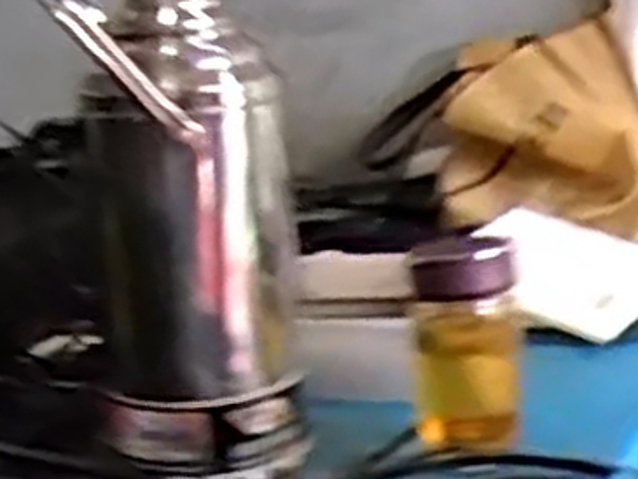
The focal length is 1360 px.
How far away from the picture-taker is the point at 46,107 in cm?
200.7

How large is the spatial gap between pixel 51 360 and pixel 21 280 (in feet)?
0.260

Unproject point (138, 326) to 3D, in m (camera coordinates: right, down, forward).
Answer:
(-0.130, 0.063, 0.981)

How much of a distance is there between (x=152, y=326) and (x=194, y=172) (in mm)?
121

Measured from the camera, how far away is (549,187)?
1.424 m

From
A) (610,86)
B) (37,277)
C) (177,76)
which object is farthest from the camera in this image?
(610,86)

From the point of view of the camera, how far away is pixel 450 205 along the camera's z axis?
56.92 inches

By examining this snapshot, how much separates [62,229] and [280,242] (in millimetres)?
316

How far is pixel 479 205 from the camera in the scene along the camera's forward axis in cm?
142.8

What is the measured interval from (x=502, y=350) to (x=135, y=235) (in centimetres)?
27.0

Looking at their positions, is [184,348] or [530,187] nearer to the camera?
[184,348]

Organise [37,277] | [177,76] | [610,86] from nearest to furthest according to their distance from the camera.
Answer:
[177,76], [37,277], [610,86]

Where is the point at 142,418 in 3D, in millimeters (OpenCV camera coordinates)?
(-126, 128, 963)

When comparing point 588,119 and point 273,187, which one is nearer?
point 273,187

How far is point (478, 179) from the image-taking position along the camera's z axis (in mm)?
1462

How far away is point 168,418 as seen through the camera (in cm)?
96.0

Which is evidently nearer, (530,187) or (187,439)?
(187,439)

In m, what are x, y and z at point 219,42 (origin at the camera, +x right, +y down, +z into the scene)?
(-0.069, -0.136, 0.947)

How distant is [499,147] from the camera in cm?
148.2

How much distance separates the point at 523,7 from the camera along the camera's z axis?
1566 mm

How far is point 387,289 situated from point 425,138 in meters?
0.331

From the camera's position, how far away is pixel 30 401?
111.6cm

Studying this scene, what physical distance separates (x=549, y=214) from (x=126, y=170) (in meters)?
0.611
